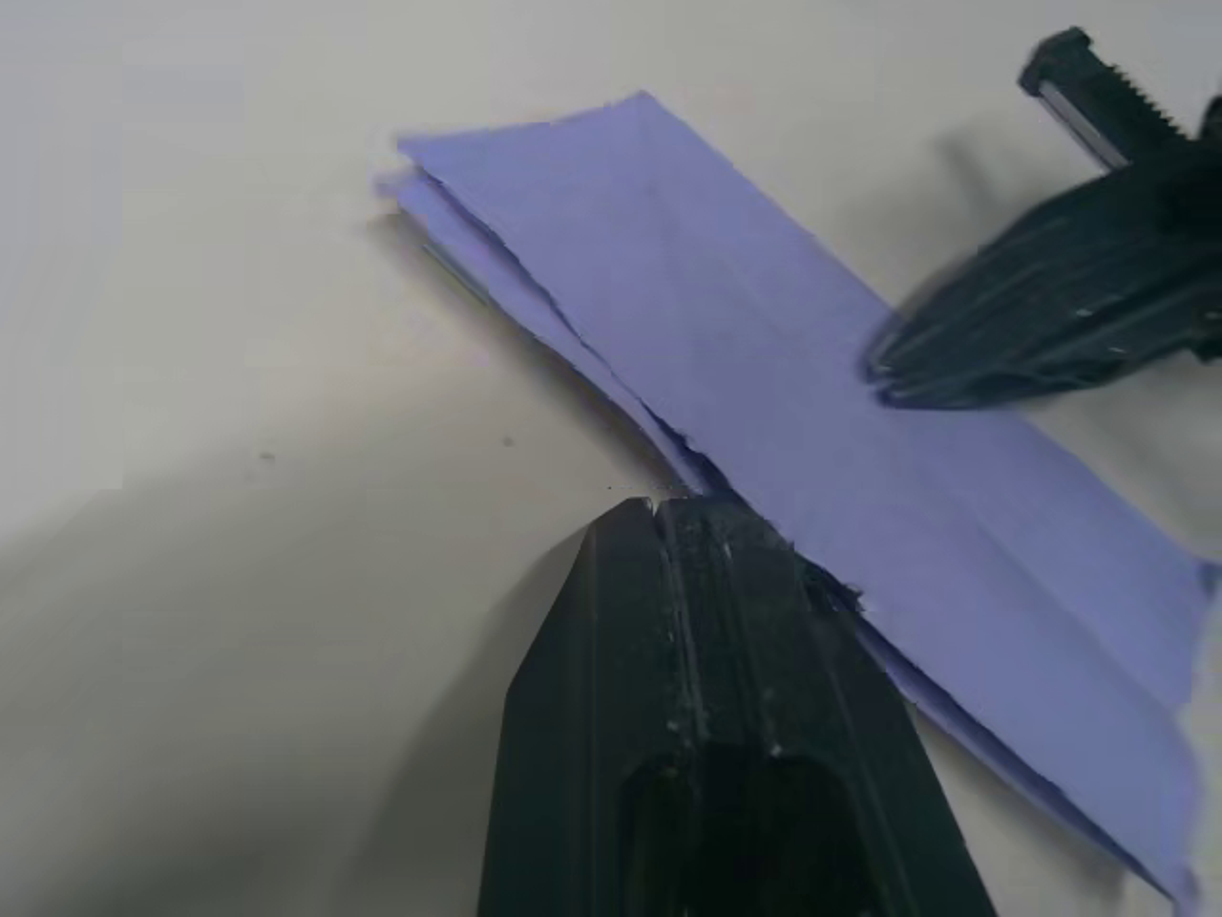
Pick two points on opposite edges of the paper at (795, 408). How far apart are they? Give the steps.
Actual size ~ 14.3 cm
Edges: (471, 132), (1184, 741)
Size in the image = sqrt((1184 - 471)**2 + (741 - 132)**2) = 938 px
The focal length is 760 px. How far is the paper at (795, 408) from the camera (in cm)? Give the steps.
Depth = focal length * actual size / size in the image = 760 * 14.3 / 938 = 11.6 cm
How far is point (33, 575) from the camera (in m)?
0.081
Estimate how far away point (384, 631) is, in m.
0.089
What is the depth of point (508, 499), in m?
0.101
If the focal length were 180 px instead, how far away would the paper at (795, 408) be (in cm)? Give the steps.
Depth = focal length * actual size / size in the image = 180 * 14.3 / 938 = 2.7 cm
